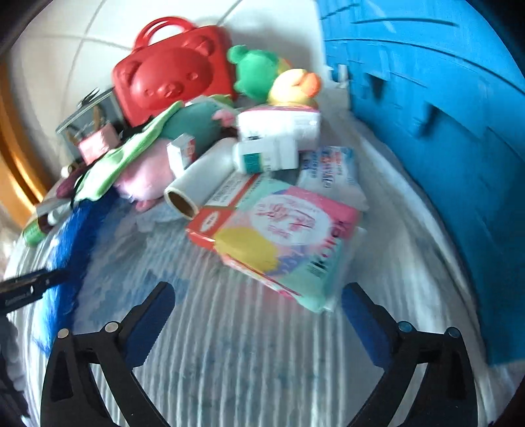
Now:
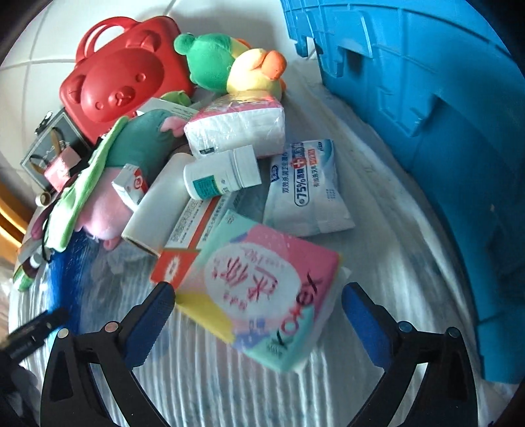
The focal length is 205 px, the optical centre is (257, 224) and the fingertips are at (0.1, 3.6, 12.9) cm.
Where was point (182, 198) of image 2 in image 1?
[226, 171]
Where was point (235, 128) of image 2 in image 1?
[280, 123]
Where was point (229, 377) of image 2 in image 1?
[243, 329]
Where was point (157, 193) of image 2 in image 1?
[206, 162]
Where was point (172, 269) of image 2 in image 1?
[210, 220]
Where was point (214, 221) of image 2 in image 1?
[253, 189]
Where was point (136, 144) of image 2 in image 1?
[190, 124]
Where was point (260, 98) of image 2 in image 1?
[300, 106]
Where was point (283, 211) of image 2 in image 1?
[312, 189]
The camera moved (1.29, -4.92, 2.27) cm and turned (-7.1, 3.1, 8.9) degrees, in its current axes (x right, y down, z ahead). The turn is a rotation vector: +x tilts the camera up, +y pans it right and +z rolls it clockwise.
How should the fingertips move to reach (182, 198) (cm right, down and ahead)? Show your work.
Match in image 1: (226, 171)
Lens distortion: small
Without the rotation = (226, 171) rotated by (7.1, -3.1, -8.9) degrees = (203, 149)
Disparity in y = 149 - 198 = -49 px
Pixels from centre = 149 - 224 = -75 px
Depth = (focal length · move down - pixels from centre · move ahead) / disparity = (205 · (-4.92) - (-75) · 2.27) / (-49) = (-1008.6 - (-170.25)) / (-49) = -838.35 / (-49) = 17.1 cm
Right of the camera ≈ -6.6 cm
Down from the camera ≈ -2.3 cm
From the fingertips = (right, down, depth) - fingertips = (-6.6, -2.3, 17.1) - (0.1, 3.6, 12.9) = (-6.7, -5.9, 4.2) cm
Between the fingers? no
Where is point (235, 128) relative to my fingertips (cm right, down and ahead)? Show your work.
Match in image 1: (280, 123)
Lens distortion: too large to triangulate
Depth ≈ 15.3 cm
Right of the camera ≈ -1.9 cm
Down from the camera ≈ -7.8 cm
From the fingertips = (right, down, depth) - fingertips = (-1.9, -7.8, 15.3) - (0.1, 3.6, 12.9) = (-2.0, -11.4, 2.4) cm
Between the fingers? no
